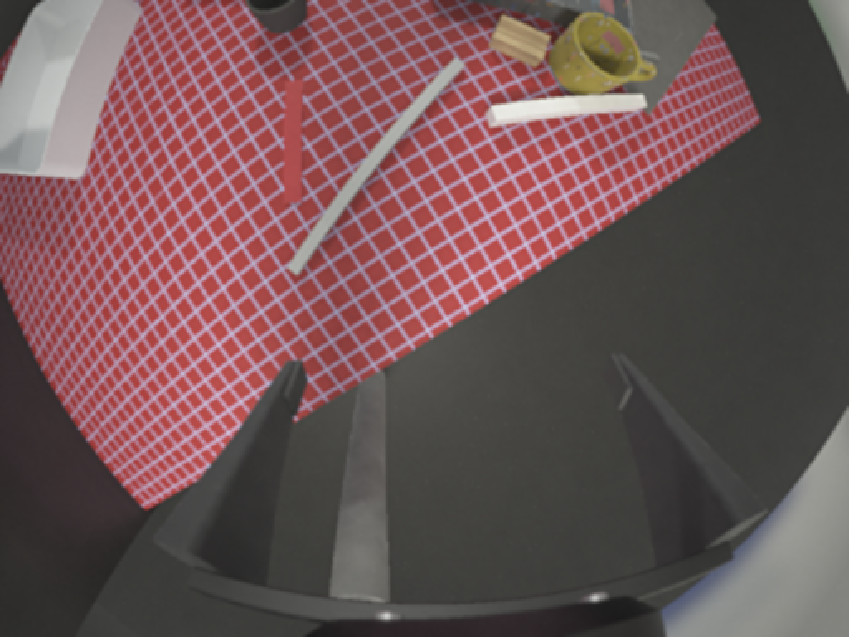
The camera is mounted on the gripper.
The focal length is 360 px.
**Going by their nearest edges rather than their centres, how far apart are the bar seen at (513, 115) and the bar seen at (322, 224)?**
~43mm

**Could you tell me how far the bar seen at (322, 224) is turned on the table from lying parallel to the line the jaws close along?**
~52 deg

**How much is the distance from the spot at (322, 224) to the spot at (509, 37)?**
~240mm

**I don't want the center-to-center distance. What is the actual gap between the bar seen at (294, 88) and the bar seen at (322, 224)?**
~24mm

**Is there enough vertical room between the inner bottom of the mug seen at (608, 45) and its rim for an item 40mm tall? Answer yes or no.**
yes

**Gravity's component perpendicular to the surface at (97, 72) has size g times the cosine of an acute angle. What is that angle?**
~90 deg

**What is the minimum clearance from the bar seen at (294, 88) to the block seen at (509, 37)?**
~172mm

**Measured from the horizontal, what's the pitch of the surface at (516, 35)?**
~1 deg

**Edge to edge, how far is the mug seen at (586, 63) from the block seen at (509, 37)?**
~8mm

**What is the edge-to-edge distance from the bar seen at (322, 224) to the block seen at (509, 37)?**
~38mm

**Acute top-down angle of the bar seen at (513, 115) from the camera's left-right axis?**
~16 deg

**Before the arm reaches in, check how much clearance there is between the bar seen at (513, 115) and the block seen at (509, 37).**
~41mm

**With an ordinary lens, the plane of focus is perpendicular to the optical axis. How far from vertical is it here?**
~75 deg

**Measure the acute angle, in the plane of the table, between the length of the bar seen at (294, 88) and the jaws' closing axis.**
~89 deg

